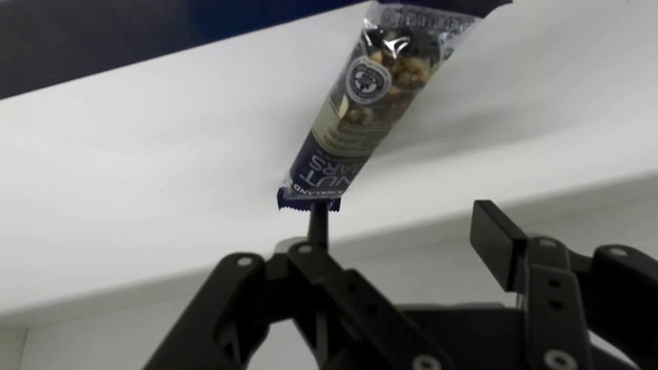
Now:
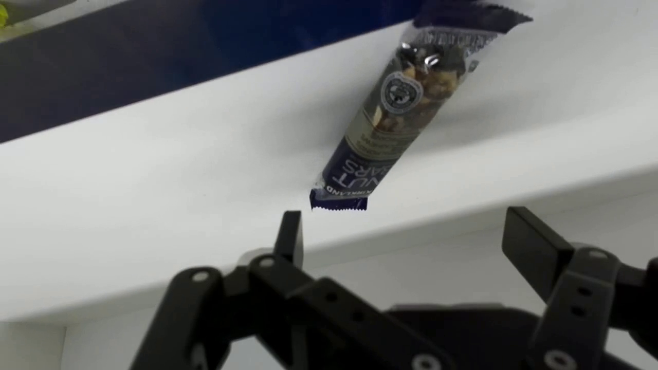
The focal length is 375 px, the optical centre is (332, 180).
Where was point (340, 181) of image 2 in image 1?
[308, 179]
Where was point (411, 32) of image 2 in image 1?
[376, 10]
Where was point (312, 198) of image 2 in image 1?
[280, 197]
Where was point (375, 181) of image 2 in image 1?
[346, 180]
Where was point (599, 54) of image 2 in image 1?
[585, 49]
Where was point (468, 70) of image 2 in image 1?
[442, 58]
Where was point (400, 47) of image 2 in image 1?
[364, 27]
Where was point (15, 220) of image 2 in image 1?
out of view
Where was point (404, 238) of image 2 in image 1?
[385, 244]
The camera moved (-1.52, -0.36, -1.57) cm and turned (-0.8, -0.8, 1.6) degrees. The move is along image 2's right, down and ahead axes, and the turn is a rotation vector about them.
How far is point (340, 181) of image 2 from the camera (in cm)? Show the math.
Same point in image 1: (308, 179)
Lens distortion: small
With the camera's turn undone = (308, 179) rotated by (0.8, 0.8, -1.6) degrees = (313, 174)
Parallax in x = 313 - 340 = -27 px
Pixels from centre = 313 - 332 = -19 px
Depth = (focal length × move right - pixels from centre × move ahead) / parallax = (375 × (-1.52) - (-19) × (-1.57)) / (-27) = (-570 - 29.83) / (-27) = -599.83 / (-27) = 22.2 cm
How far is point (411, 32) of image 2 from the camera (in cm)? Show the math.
Same point in image 1: (376, 10)
Lens distortion: small
With the camera's turn undone = (376, 10) rotated by (0.8, 0.8, -1.6) degrees = (377, 2)
Parallax in x = 377 - 411 = -34 px
Pixels from centre = 377 - 332 = 45 px
Depth = (focal length × move right - pixels from centre × move ahead) / parallax = (375 × (-1.52) - 45 × (-1.57)) / (-34) = (-570 - (-70.65)) / (-34) = -499.35 / (-34) = 14.7 cm
